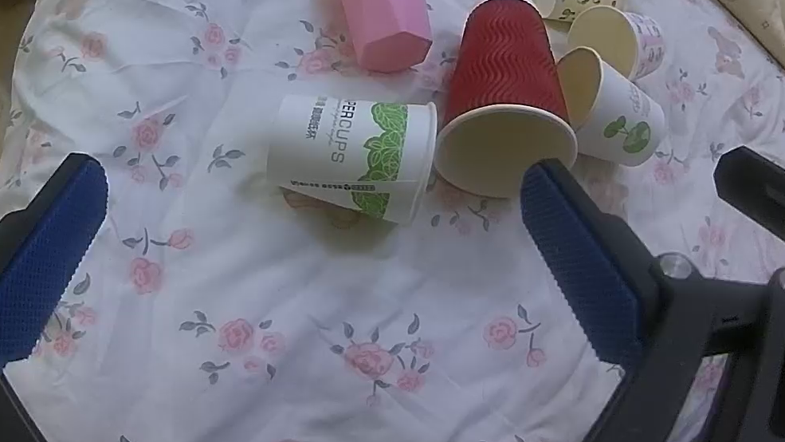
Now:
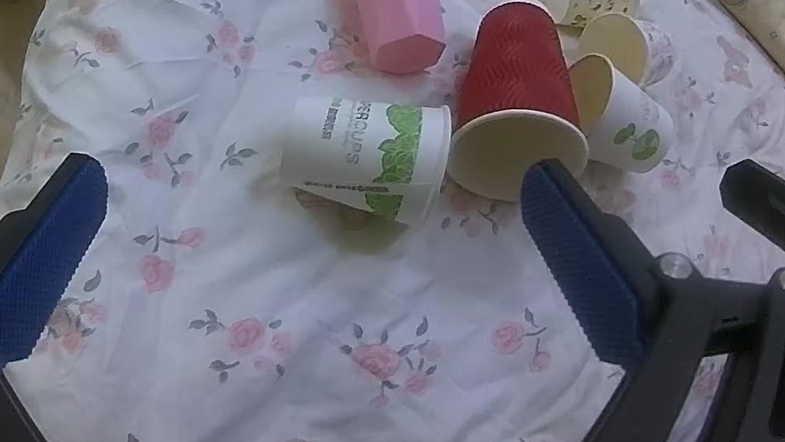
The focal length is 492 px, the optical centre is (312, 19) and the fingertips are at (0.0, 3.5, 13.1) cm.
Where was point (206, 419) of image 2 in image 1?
[201, 419]
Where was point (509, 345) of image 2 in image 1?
[503, 341]
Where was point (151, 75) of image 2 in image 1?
[137, 78]
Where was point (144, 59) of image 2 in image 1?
[131, 62]
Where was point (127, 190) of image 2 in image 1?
[116, 193]
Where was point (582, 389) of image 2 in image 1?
[580, 383]
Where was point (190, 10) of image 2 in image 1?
[175, 13]
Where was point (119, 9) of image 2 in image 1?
[105, 13]
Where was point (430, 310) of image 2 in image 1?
[423, 308]
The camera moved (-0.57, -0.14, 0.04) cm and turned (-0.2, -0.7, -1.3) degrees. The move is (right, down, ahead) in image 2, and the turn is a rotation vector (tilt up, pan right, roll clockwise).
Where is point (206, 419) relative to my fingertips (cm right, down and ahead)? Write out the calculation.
In image 1: (201, 419)
Lens distortion: too large to triangulate
Depth by eye ≈ 17.0 cm
Right of the camera ≈ -5.0 cm
Down from the camera ≈ 18.8 cm
Offset = (right, down, depth) - fingertips = (-5.0, 18.8, 17.0) - (0.0, 3.5, 13.1) = (-5.0, 15.3, 3.9) cm
Would closing now pinch that exact spot? no
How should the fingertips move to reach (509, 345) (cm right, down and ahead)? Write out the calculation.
In image 1: (503, 341)
Lens distortion: too large to triangulate
Depth by eye ≈ 21.9 cm
Right of the camera ≈ 11.2 cm
Down from the camera ≈ 18.6 cm
Offset = (right, down, depth) - fingertips = (11.2, 18.6, 21.9) - (0.0, 3.5, 13.1) = (11.2, 15.1, 8.8) cm
Would closing now pinch that exact spot? no
